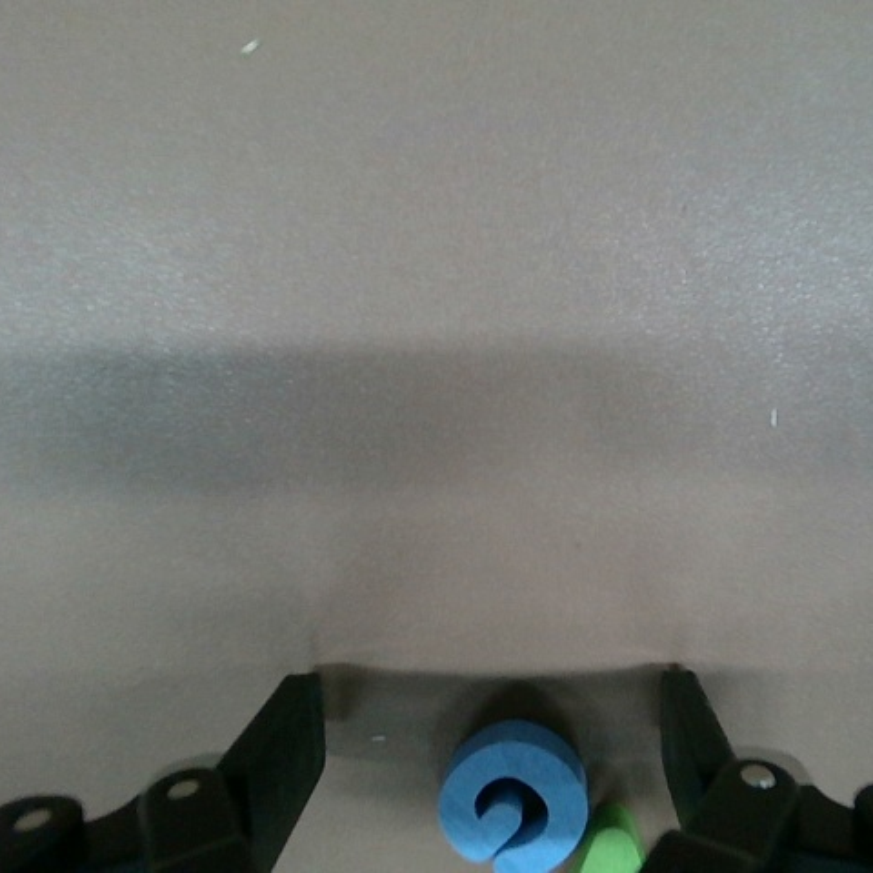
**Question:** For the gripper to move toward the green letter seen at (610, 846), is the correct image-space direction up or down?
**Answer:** down

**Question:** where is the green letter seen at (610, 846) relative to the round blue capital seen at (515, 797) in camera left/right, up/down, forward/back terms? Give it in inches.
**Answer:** right: 0.8, down: 0.4, back: 0.0

